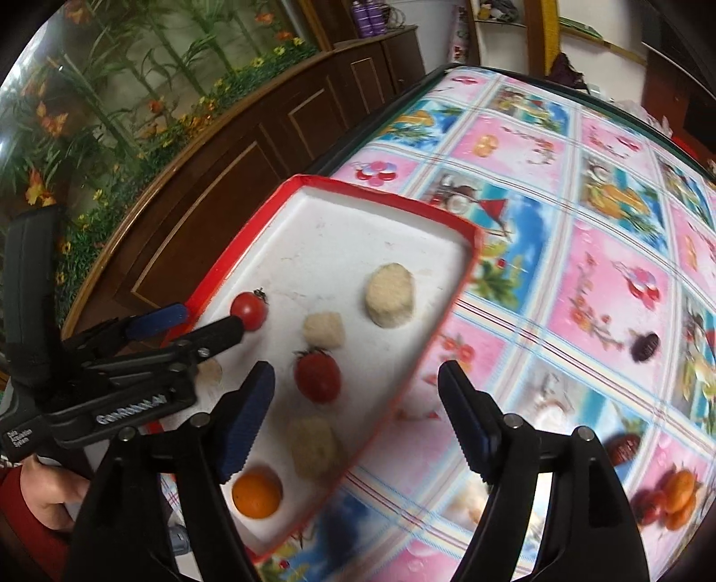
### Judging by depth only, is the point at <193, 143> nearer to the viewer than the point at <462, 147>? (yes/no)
No.

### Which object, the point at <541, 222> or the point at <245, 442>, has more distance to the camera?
The point at <541, 222>.

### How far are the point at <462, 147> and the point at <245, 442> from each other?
32.4 cm.

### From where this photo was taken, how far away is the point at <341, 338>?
19.0 cm.

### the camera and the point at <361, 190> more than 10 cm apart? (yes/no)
Yes.

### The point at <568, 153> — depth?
22.2 cm.

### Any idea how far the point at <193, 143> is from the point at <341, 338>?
83.1 cm.

